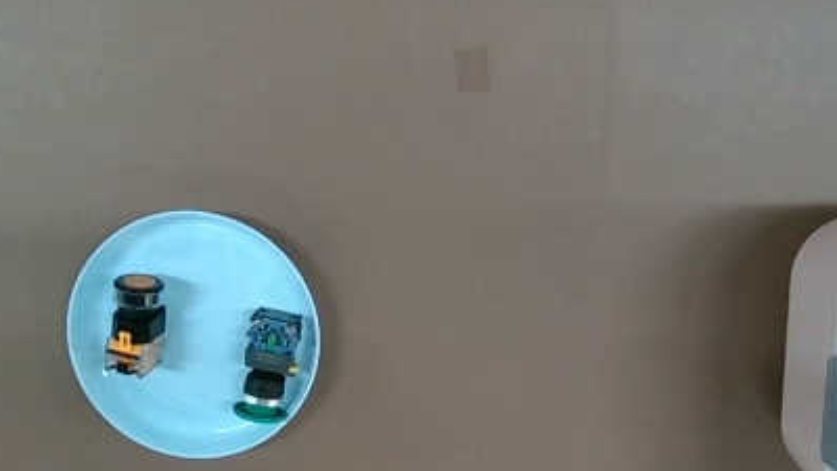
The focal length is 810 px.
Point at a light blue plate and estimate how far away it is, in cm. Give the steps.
Pixel: (220, 268)
Endpoints: (68, 334), (319, 334)
Size in the image = 319 - 68 = 251 px
Physical size ≈ 18.4 cm
Distance from the camera = focal length · physical size / size in the image = 810 · 18.4 / 251 = 59.4 cm
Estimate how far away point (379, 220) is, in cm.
58.3
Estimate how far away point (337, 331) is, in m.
0.598
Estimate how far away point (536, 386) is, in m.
0.600
